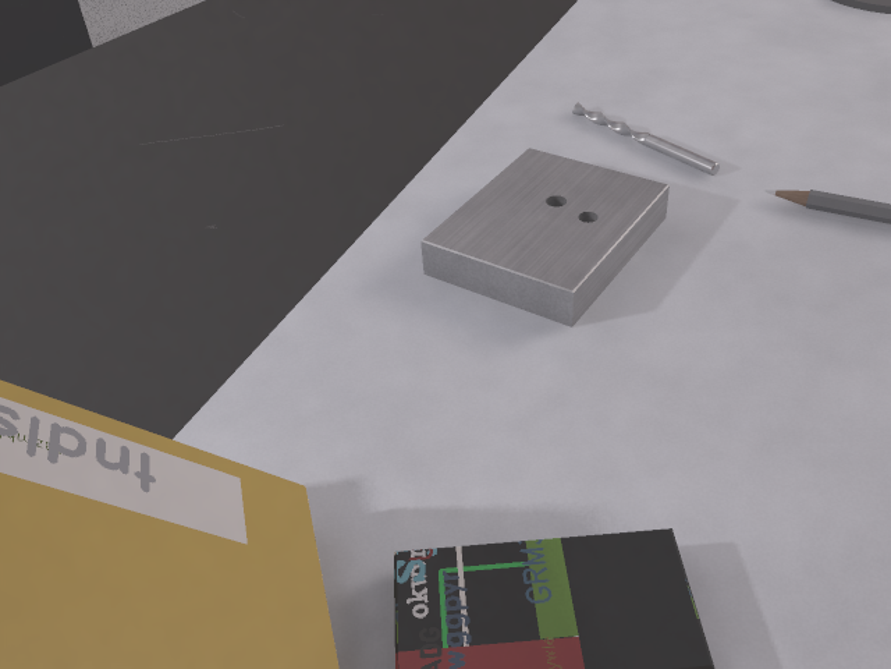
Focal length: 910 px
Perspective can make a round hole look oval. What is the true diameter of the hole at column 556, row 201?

0.3 in

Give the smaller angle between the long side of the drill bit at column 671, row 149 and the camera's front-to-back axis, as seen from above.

36 degrees

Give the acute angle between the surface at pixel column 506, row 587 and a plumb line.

90 degrees

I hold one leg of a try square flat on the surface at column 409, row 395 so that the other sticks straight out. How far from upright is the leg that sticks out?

0 degrees

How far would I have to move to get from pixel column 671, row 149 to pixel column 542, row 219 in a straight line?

3.4 in

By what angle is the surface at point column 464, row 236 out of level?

0 degrees

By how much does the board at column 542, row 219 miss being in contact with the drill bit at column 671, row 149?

1.4 in

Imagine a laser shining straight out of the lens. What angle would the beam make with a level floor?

40 degrees

